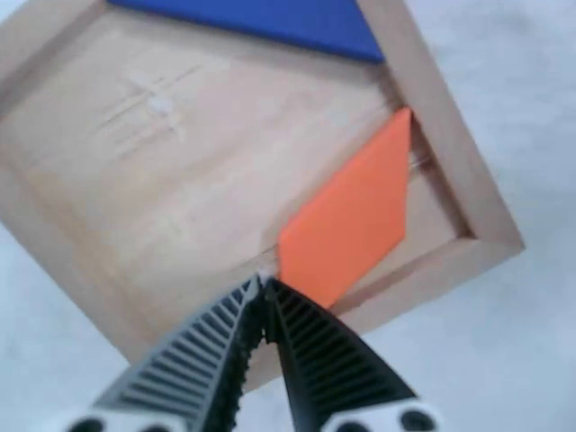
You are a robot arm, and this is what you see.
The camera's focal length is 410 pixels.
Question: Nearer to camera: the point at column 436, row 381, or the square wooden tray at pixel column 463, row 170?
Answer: The square wooden tray at pixel column 463, row 170.

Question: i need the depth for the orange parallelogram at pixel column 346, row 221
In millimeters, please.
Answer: About 114 mm.

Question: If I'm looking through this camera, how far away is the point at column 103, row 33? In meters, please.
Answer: About 0.105 m.

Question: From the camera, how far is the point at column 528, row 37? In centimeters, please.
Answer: About 10.0 cm.

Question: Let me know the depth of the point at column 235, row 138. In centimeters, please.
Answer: About 11.1 cm.

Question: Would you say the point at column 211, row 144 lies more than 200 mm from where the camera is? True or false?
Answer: False.

